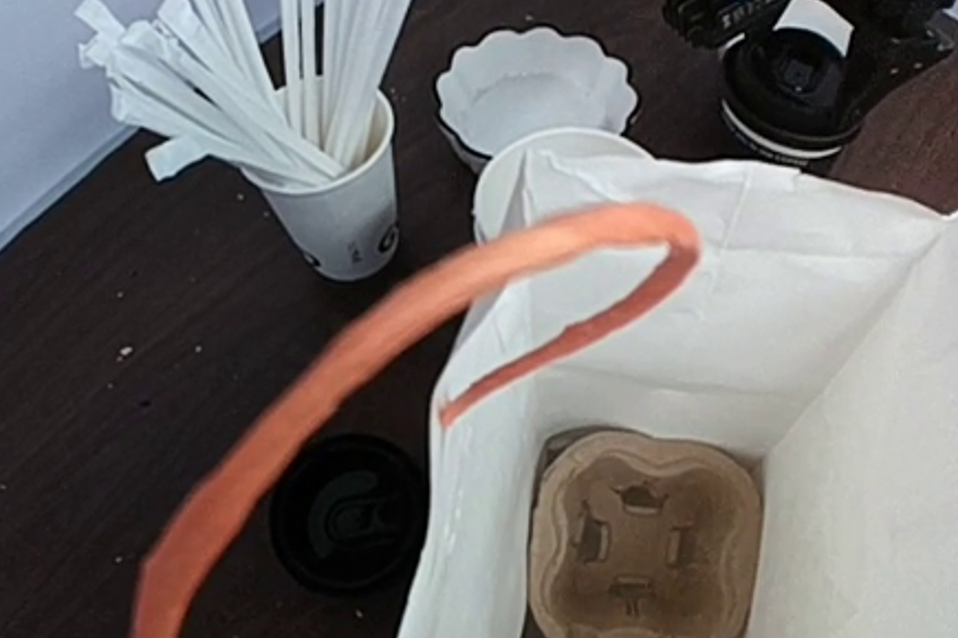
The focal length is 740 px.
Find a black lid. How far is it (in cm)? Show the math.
Pixel: (351, 498)
Edges: (349, 436), (349, 592)
Span in pixels = 592 - 436 = 156 px
Physical span ≈ 8.5 cm
Depth = focal length * physical span / span in pixels = 740 * 8.5 / 156 = 40.3 cm
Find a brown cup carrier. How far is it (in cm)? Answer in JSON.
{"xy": [646, 529], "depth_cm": 35.3}
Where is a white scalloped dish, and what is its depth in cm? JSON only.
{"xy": [518, 84], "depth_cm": 51.5}
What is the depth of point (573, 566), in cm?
33.4
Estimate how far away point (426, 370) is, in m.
0.439
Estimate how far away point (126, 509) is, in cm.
42.7
